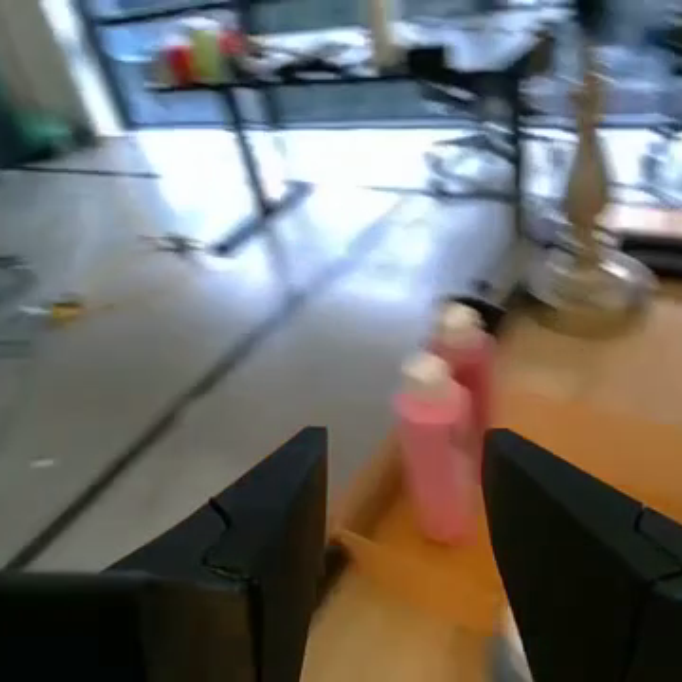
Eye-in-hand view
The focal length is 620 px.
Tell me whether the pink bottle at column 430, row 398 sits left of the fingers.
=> No
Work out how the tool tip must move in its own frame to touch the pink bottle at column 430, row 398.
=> Right: 0.045 meters; down: 0.117 meters; forward: 0.277 meters
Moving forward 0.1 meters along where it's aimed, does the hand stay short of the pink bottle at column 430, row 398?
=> Yes
